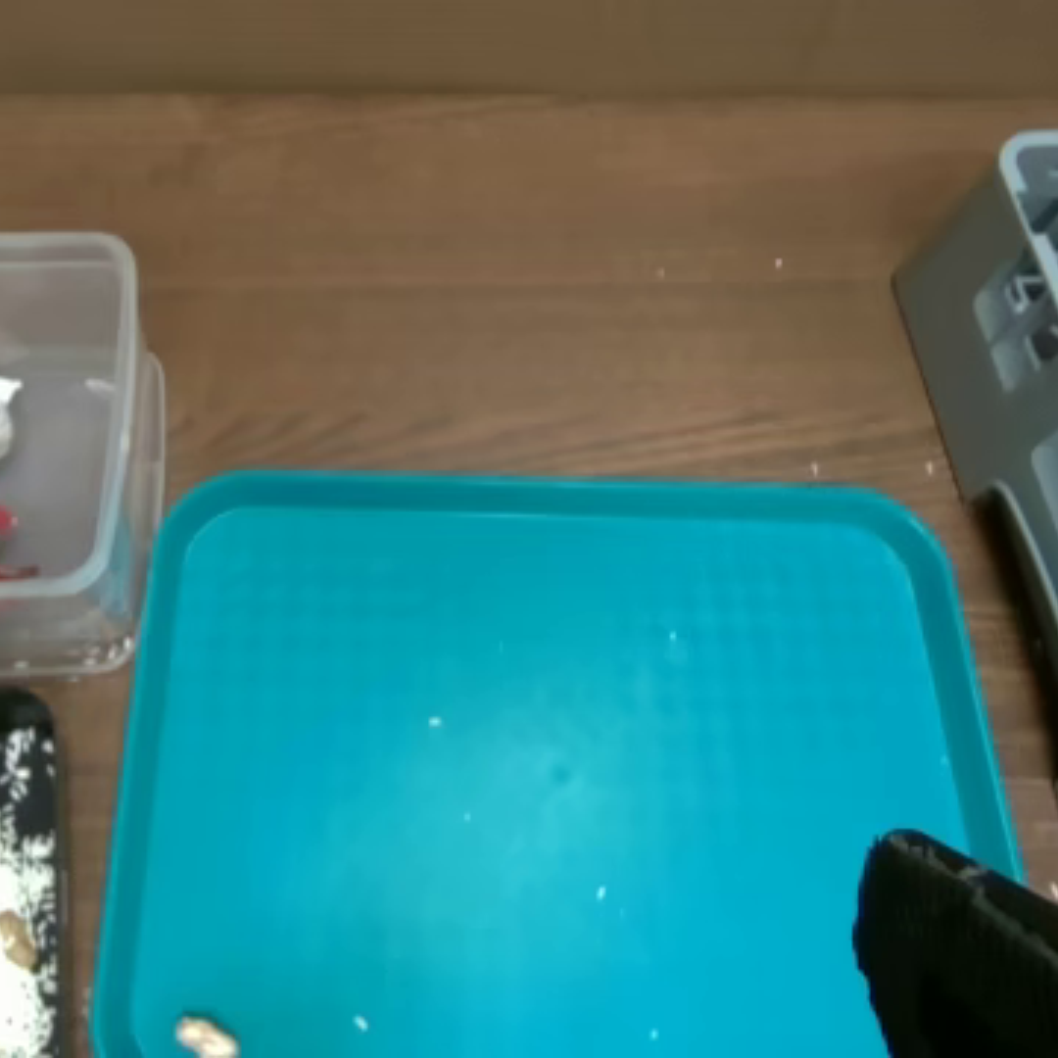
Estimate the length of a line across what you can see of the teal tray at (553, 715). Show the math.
True span ≈ 41.0 cm
Edge pixels: (124, 765), (994, 765)
Span in the image = 994 - 124 = 870 px
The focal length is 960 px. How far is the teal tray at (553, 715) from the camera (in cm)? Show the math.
Depth = focal length * true span / span in the image = 960 * 41.0 / 870 = 45.2 cm
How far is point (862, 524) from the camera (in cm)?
51.4
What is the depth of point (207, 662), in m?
0.472
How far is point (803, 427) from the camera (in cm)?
54.3
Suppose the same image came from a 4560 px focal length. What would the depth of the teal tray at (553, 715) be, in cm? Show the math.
Depth = focal length * true span / span in the image = 4560 * 41.0 / 870 = 214.9 cm
